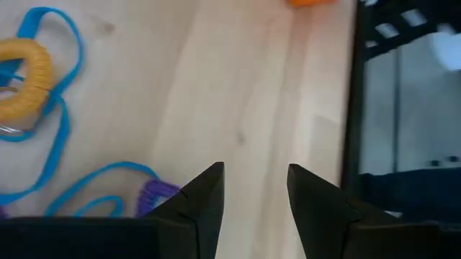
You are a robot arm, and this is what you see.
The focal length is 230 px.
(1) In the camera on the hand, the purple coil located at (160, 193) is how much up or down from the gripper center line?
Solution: 1.1 inches down
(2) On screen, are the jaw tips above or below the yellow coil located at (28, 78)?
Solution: below
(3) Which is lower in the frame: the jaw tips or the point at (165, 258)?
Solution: the point at (165, 258)
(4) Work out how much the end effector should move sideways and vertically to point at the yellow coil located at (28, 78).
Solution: 4.2 inches to the left, 1.7 inches up
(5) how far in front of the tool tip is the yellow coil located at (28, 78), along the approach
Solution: 0.6 inches
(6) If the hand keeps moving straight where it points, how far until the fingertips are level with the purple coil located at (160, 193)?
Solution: 1.0 inches
